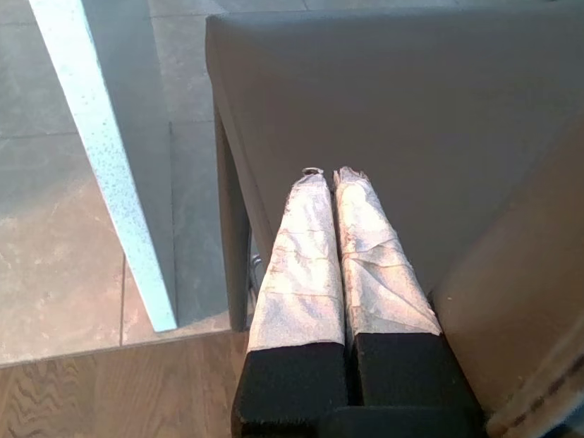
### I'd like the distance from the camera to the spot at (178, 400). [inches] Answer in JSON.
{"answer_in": 30.3}

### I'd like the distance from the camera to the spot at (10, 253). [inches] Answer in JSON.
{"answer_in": 37.2}

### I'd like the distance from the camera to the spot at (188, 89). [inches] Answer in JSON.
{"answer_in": 53.1}

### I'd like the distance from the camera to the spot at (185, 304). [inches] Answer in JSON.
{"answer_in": 34.9}

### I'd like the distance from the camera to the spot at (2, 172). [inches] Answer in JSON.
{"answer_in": 43.2}

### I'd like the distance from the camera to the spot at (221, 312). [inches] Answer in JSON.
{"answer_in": 34.7}

